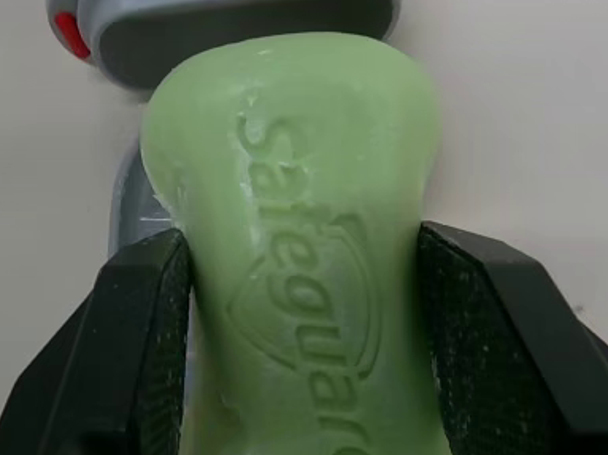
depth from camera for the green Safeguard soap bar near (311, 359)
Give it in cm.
About 8.8 cm
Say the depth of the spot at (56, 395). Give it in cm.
About 6.2 cm
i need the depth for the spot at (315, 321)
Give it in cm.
About 8.9 cm
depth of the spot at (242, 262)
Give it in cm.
About 9.1 cm
